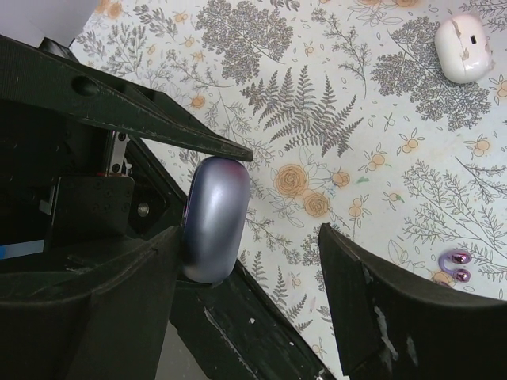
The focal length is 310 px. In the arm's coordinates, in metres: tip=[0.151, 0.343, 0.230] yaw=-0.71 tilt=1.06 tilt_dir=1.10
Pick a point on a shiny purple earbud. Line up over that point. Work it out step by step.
Shiny purple earbud: at (460, 257)
Where the gripper would land: (329, 234)
Offset right in the image ~ 0.121 m
Offset up in the image ~ -0.023 m
Image right, in the arm's axes = (cos(yaw), sin(yaw)) = (cos(-0.71), sin(-0.71)) = (0.758, -0.652)
Image up, in the arm's axes = (-sin(yaw), cos(yaw)) = (0.652, 0.758)
Move = offset right * image right + offset up * image up = 0.121 * (0.758, -0.652) + (-0.023) * (0.652, 0.758) = (0.077, -0.096) m
Target = tip + move = (0.151, 0.343) + (0.077, -0.096) = (0.228, 0.247) m
Length of the move = sqrt(0.077**2 + (-0.096)**2) = 0.123 m
Lined up to begin with (within 0.02 m)? 0.123 >= 0.02, so no
